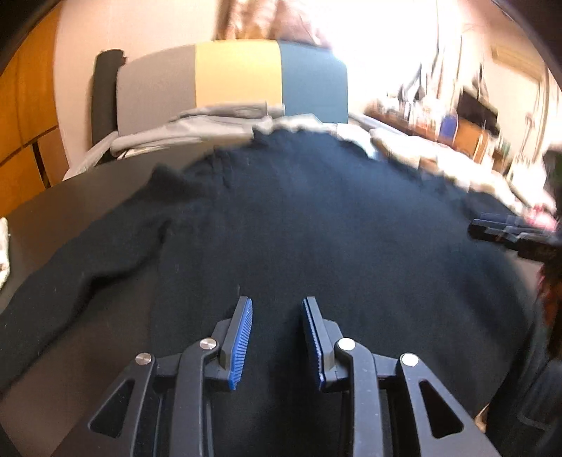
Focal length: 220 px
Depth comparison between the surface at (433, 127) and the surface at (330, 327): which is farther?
the surface at (433, 127)
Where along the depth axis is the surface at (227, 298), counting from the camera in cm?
~13.4cm
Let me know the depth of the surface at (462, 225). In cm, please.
~21.7cm
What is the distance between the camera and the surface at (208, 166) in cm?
~26.7cm
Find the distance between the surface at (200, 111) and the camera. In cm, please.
~69.1cm
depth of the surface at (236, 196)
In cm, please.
~22.0cm
